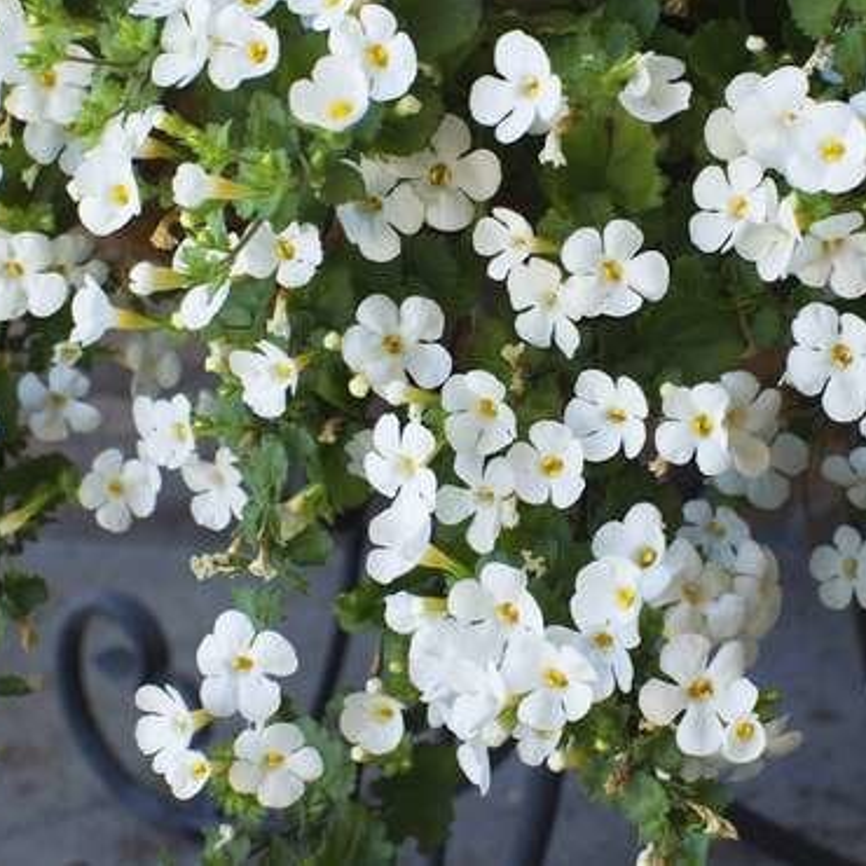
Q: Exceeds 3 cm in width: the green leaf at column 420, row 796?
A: no
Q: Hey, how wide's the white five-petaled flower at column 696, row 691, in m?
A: 0.019
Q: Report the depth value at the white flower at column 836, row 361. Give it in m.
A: 0.475
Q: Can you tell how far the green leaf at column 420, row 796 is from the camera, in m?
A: 0.515
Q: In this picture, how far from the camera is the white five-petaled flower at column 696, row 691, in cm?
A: 46.7
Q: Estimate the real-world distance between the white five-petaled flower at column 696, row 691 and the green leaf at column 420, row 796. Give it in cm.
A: 7.3
